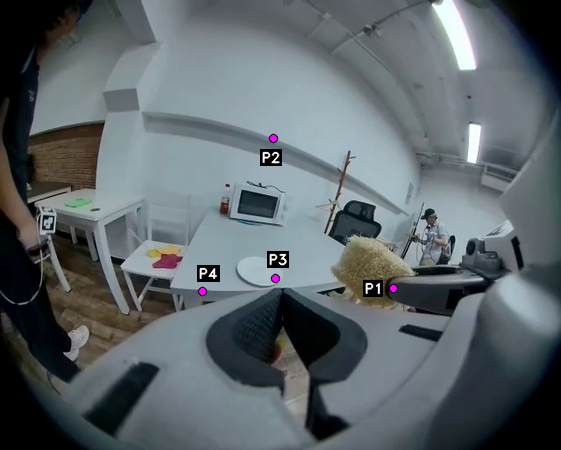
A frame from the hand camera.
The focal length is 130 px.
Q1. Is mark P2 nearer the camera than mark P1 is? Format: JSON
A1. {"value": false}

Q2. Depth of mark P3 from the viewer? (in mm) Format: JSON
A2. {"value_mm": 409}

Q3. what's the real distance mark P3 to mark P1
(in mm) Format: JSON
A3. {"value_mm": 351}

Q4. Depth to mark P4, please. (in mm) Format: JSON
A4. {"value_mm": 286}

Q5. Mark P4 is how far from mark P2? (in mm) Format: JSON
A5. {"value_mm": 1289}

